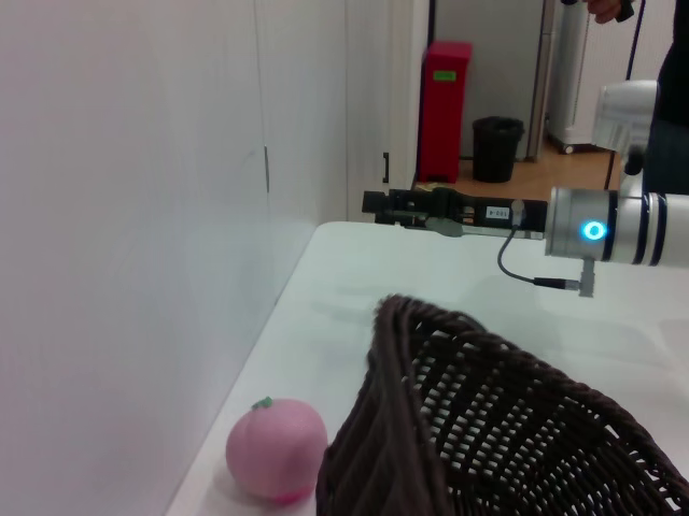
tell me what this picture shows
a white table by a pale wall with a toy-looking pink peach next to a dark wicker basket, and a robot arm reaching in from the right.
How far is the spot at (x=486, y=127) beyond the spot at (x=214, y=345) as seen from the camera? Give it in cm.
177.0 cm
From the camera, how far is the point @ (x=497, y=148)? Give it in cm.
220.9 cm
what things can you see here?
a pink peach, a dark woven basket, a white table, a robot arm with a gripper, a red bin, a black bin and part of a person.
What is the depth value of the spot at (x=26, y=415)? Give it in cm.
26.7 cm
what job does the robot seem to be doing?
probably moving the fruit into or out of the basket
